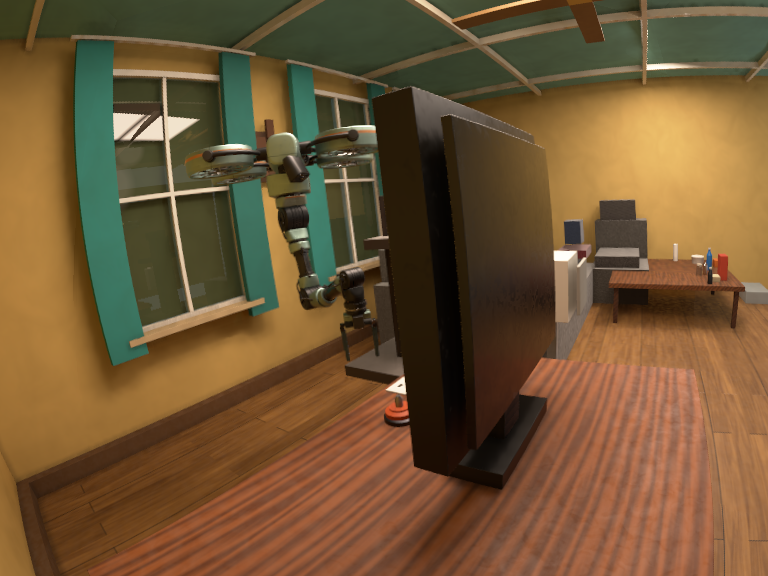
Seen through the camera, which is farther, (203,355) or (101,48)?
(203,355)

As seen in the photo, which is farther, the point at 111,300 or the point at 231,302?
the point at 231,302

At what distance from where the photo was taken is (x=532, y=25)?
287.2 centimetres

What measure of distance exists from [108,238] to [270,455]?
1.696m

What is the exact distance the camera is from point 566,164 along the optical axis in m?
5.175

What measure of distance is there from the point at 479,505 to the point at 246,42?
3315 mm

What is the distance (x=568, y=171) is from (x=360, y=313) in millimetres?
5199

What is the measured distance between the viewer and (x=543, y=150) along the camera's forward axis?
106.5 cm

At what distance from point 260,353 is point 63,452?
185.6 cm

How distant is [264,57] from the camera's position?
3.120m

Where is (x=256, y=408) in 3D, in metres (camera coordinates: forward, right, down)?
(2.913, -1.006, 0.951)

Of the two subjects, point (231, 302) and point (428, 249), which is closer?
point (428, 249)

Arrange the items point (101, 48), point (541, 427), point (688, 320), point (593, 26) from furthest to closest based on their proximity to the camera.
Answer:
point (688, 320), point (593, 26), point (101, 48), point (541, 427)

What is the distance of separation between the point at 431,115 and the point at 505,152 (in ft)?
0.810

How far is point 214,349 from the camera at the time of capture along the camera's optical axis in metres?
2.918

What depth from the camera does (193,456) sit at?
2.252 meters

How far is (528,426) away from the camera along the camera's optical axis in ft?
3.286

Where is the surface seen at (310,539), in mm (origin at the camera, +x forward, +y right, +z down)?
(743, -163, 557)

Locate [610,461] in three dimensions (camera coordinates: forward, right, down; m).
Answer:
(0.837, 0.584, 0.447)

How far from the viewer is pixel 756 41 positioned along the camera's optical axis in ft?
7.151

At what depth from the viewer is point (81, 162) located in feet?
5.978

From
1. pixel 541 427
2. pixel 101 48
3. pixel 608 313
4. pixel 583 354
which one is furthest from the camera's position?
pixel 608 313

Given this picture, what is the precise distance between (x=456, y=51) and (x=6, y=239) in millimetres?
4002
